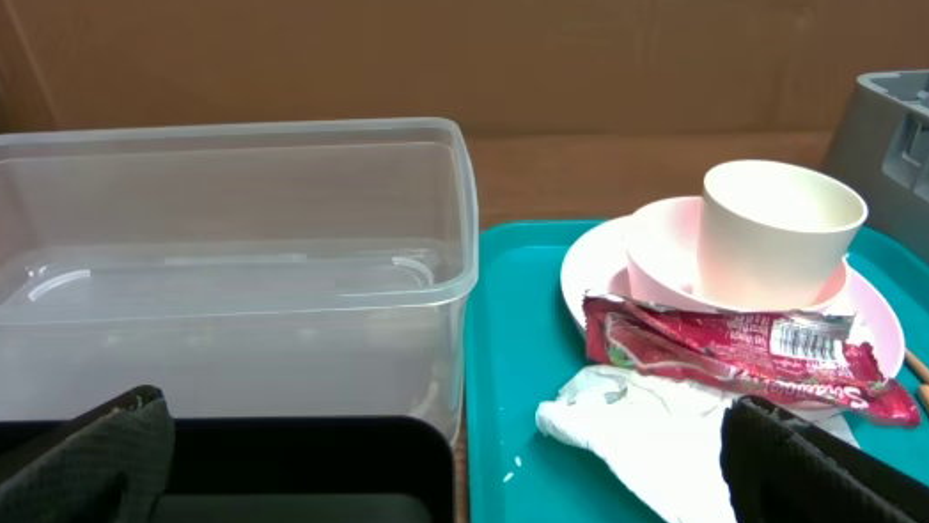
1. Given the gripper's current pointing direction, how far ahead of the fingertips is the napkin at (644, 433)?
About 0.111 m.
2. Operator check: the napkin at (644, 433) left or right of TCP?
It's right for the napkin at (644, 433).
